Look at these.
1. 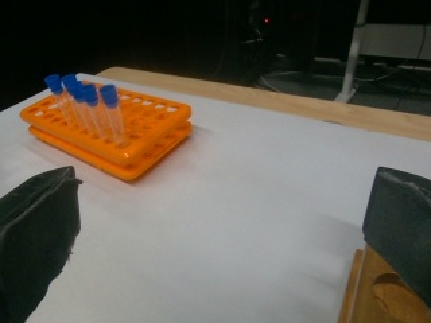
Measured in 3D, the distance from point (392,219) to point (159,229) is 233 mm.
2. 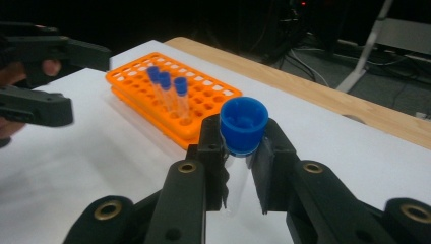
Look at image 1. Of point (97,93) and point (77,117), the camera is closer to point (97,93).
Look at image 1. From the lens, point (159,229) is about 283 mm away.
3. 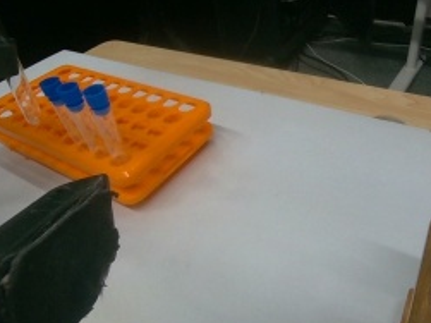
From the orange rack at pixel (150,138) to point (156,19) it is 1473 mm.
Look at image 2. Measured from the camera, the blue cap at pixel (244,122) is 86 mm away.
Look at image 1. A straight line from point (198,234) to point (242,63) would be 1609 mm long.
